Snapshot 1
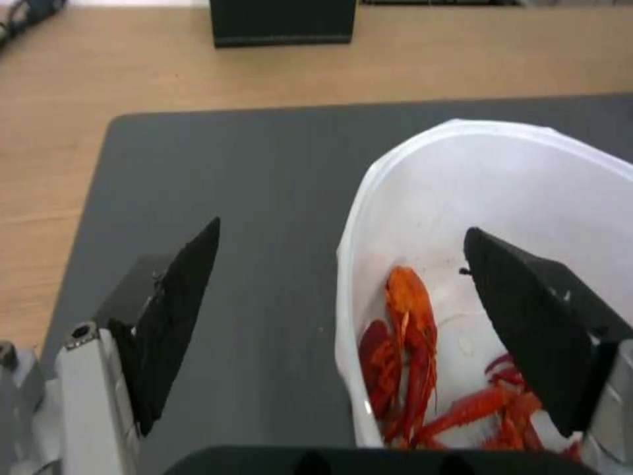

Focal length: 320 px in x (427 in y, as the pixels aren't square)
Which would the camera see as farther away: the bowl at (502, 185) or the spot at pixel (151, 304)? the bowl at (502, 185)
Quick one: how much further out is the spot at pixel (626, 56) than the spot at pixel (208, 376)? 38.9 cm
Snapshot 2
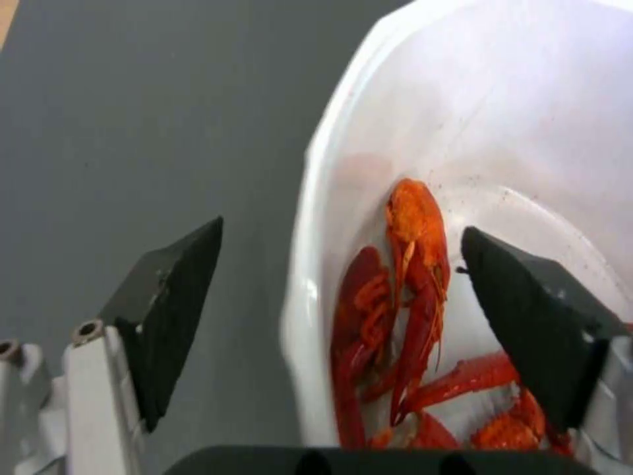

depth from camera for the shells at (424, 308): 13.6 cm
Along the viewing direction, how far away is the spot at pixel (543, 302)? 8.7 cm
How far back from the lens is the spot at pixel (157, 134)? 20.3 cm
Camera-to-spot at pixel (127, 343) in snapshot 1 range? 7.8 cm
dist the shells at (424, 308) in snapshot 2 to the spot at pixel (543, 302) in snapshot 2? 5.3 cm
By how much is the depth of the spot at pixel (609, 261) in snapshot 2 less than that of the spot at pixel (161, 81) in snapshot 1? 25.1 cm
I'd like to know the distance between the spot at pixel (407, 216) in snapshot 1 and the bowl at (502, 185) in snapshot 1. 7.0 cm
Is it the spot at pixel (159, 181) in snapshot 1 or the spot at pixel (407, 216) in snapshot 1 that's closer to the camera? the spot at pixel (407, 216) in snapshot 1
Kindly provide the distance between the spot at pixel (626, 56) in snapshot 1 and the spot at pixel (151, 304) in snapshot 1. 86.9 cm
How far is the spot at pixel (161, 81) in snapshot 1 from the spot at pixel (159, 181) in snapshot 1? 16.0 cm
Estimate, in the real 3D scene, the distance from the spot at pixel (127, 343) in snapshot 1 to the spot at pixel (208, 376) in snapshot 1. 15.2 cm
